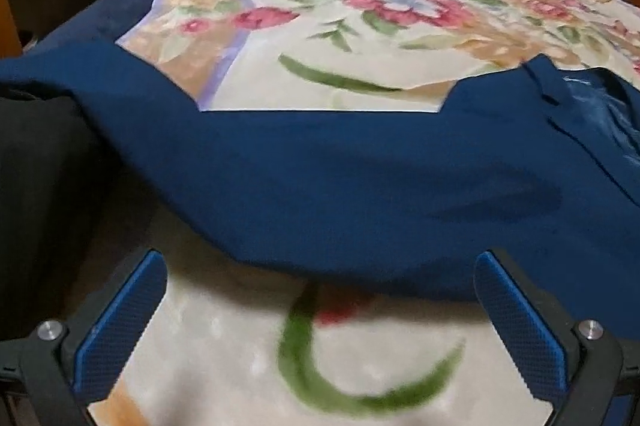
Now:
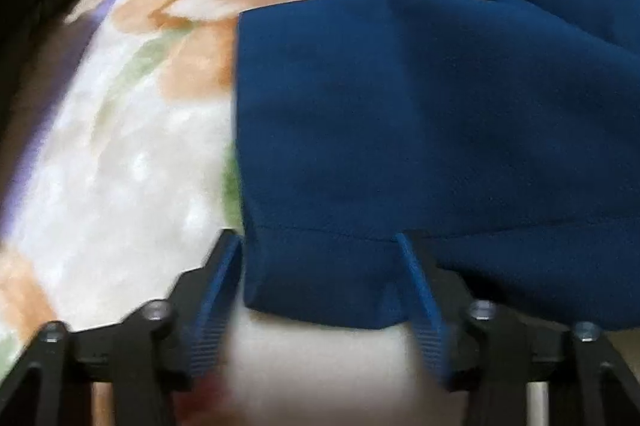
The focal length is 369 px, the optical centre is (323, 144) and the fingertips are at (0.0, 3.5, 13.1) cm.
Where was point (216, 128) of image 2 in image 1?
[274, 306]
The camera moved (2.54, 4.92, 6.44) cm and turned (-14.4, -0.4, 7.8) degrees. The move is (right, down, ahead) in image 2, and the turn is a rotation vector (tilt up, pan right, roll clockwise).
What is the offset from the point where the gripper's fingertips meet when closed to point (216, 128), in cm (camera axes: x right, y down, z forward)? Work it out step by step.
In image 1: (274, 306)
Lens distortion: too large to triangulate
Depth by eye: about 14.0 cm
Right of the camera = (x - centre x) * depth / focal length = (216 - 323) * 14.0 / 369 = -4.1 cm
Down from the camera = (y - centre y) * depth / focal length = (128 - 144) * 14.0 / 369 = -0.6 cm
From the fingertips = (right, down, depth) - fingertips = (-4.1, -0.6, 14.0) - (0.0, 3.5, 13.1) = (-4.1, -4.1, 0.9) cm
Would closing now pinch that exact spot? no
